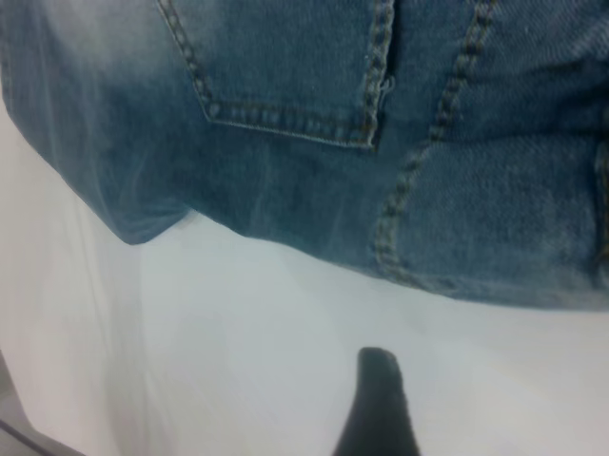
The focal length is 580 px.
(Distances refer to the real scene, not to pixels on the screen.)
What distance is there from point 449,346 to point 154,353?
0.289 meters

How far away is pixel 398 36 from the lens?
0.669 feet

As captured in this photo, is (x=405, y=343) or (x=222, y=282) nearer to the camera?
(x=405, y=343)

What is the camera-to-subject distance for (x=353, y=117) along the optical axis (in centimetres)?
22.5

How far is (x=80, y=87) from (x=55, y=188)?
18.2cm

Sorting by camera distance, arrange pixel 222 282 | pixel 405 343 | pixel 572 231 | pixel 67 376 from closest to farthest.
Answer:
pixel 572 231 → pixel 405 343 → pixel 222 282 → pixel 67 376

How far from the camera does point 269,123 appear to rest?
25.8 cm

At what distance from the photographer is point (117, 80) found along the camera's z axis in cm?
32.3

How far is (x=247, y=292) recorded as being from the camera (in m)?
0.347

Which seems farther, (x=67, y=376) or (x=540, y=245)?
(x=67, y=376)

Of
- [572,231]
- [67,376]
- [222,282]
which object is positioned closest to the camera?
[572,231]

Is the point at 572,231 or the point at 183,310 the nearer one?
the point at 572,231

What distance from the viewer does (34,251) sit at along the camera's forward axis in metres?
0.600

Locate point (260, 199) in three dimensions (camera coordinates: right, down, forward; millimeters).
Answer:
(-18, -16, 267)

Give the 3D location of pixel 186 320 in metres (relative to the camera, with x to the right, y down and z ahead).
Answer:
(-0.082, 0.062, 0.415)

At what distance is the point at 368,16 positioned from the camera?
20.7 cm

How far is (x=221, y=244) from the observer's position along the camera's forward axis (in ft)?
1.156

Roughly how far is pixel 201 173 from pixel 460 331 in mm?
147

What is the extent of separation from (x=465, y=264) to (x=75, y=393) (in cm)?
57.4

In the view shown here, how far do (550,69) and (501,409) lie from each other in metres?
0.138

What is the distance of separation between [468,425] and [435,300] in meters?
0.058

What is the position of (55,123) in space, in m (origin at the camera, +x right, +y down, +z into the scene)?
(-0.165, -0.075, 0.394)

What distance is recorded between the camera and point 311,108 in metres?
0.238
